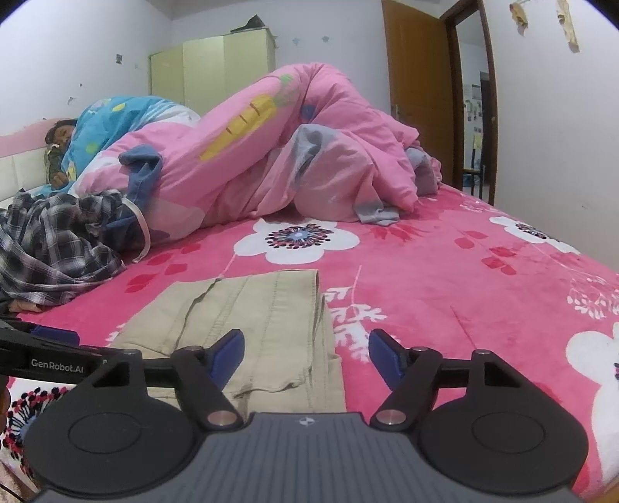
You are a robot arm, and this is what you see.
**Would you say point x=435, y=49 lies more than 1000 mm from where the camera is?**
Yes.

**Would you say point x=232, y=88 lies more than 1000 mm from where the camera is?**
Yes.

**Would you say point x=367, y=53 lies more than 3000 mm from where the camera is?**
No.

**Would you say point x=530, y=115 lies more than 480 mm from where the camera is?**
Yes.

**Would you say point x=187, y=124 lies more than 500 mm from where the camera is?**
Yes.

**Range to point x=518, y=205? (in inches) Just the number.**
58.4

